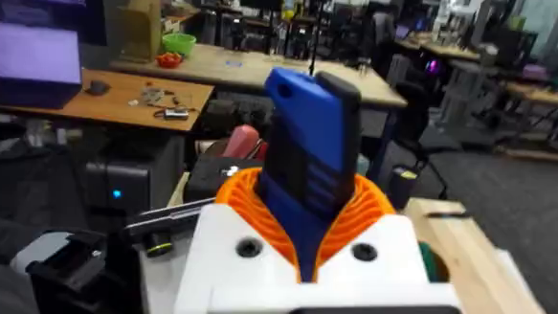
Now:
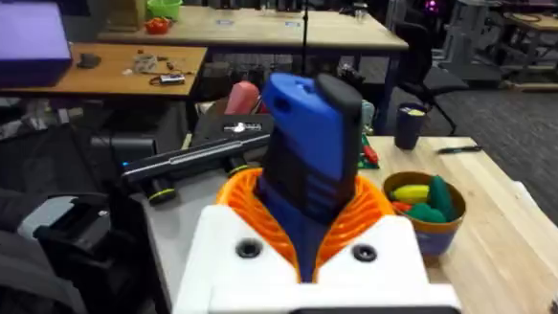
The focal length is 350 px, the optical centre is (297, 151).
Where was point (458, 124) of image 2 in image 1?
[450, 185]
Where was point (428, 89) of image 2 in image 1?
[423, 148]
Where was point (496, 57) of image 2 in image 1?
[490, 123]
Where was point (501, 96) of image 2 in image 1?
[493, 160]
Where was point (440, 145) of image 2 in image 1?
[430, 209]
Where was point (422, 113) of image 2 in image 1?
[414, 175]
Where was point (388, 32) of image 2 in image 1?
[388, 88]
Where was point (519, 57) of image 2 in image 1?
[512, 125]
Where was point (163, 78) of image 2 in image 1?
[167, 112]
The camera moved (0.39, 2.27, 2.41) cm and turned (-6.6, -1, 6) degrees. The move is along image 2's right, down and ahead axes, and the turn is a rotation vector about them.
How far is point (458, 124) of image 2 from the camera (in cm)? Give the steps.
Match in image 1: (450, 185)
Lens distortion: small
Corrected for the turn = (450, 185) rotated by (6.6, 1, -6) degrees = (458, 128)
Shift in y = 128 - 124 = 4 px, too small to triangulate
Depth ≈ 289.7 cm
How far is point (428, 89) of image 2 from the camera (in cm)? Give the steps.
Match in image 1: (423, 148)
Lens distortion: small
Corrected for the turn = (423, 148) rotated by (6.6, 1, -6) degrees = (428, 94)
Shift in y = 94 - 89 = 5 px, too small to triangulate
Depth ≈ 235.5 cm
